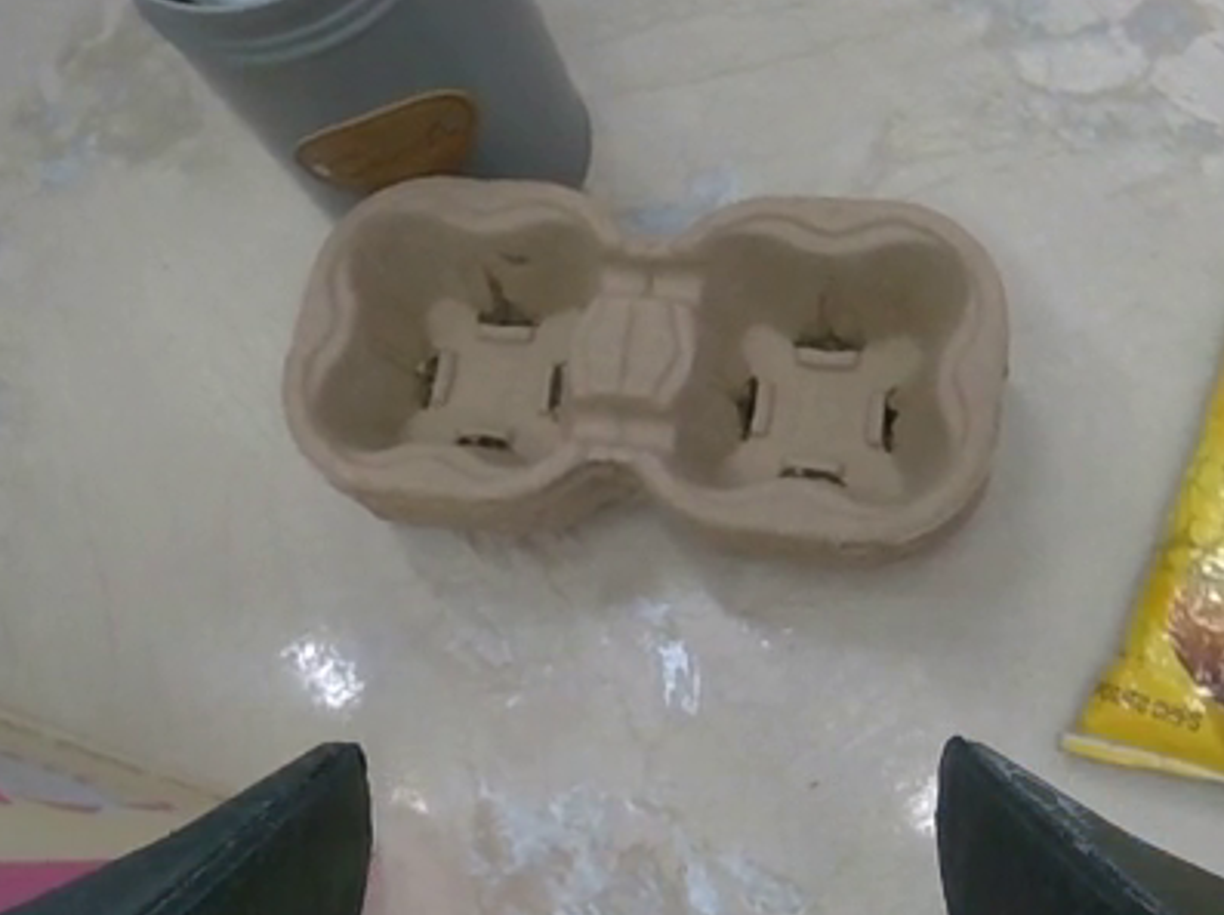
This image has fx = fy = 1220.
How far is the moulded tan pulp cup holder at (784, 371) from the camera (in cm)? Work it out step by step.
True size ≈ 21.1 cm
Edge pixels: (294, 341), (999, 388)
Size in pixels = √((999 − 294)² + (388 − 341)²) = 707 px
Depth = focal length × true size / size in pixels = 1220 × 21.1 / 707 = 36.4 cm
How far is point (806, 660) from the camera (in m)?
0.400
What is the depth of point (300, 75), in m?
0.331
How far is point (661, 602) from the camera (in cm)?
41.4
